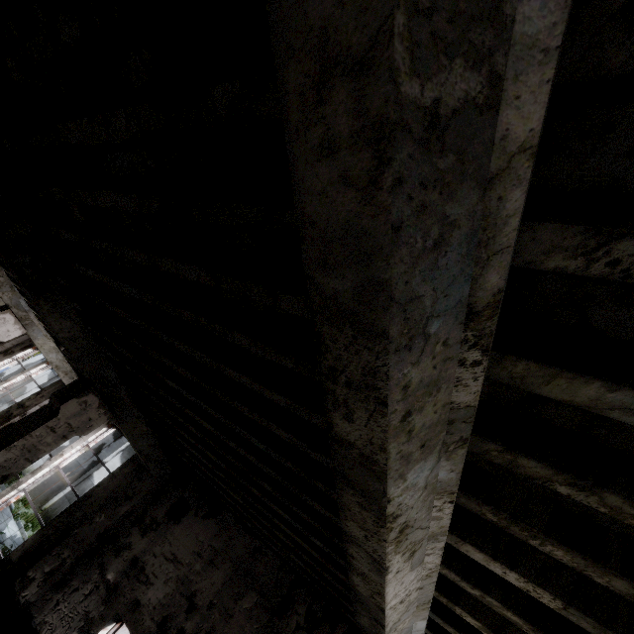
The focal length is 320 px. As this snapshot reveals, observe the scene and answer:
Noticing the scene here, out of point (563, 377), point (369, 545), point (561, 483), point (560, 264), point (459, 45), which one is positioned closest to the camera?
point (459, 45)

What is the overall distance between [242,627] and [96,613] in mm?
2767

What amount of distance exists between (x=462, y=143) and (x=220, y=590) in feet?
25.5

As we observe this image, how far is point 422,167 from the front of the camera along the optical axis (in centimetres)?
66

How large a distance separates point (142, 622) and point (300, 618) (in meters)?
2.82

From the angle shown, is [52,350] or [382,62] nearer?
[382,62]

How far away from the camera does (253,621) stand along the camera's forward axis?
543 centimetres

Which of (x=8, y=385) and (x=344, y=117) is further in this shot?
(x=8, y=385)

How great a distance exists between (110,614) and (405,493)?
24.9ft

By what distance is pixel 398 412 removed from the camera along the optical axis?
1033mm

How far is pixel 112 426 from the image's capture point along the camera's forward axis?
964 cm

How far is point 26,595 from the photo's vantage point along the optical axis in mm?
5914

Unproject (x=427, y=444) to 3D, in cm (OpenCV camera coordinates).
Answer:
(44, 51, 126)

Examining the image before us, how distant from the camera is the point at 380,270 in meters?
0.75

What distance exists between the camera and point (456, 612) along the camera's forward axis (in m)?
2.67

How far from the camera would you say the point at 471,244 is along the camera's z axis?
33.7 inches

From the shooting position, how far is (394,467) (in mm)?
1189

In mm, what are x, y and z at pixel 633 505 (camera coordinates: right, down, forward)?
(1256, 749, 1258)

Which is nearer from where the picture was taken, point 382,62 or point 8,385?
point 382,62

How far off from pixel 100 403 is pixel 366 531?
6237 mm

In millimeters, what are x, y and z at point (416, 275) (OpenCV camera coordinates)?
(249, -103, 793)

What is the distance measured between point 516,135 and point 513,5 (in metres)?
0.23

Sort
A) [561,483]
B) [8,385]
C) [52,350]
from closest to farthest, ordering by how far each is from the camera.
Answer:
1. [561,483]
2. [52,350]
3. [8,385]
